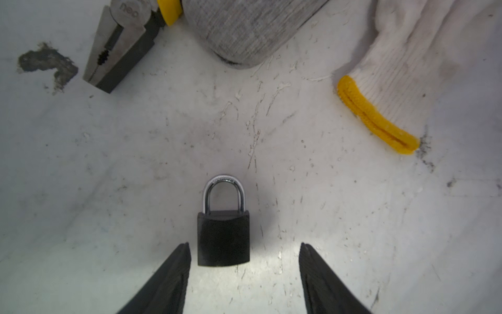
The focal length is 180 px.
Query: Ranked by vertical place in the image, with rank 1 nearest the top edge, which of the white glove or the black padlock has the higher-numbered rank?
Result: the black padlock
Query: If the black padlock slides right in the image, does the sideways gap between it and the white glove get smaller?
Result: yes
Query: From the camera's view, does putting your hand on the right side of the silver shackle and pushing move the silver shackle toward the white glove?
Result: no
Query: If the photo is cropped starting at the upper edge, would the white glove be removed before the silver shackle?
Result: yes
